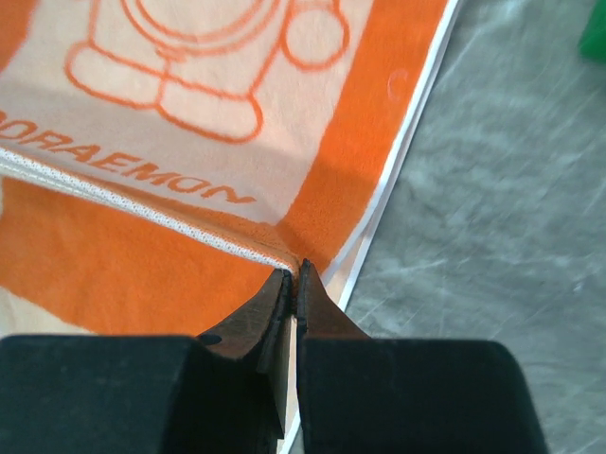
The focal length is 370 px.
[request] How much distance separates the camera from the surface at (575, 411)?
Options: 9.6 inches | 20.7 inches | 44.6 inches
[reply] 9.6 inches
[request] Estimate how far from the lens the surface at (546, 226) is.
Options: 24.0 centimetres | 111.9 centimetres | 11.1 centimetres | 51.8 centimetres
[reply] 24.0 centimetres
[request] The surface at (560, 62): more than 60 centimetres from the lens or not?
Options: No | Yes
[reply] No
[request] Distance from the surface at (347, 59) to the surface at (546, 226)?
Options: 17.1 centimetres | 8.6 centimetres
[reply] 17.1 centimetres
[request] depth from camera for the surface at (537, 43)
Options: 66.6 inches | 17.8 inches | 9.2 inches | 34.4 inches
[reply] 9.2 inches
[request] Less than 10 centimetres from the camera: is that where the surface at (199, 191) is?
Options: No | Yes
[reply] No
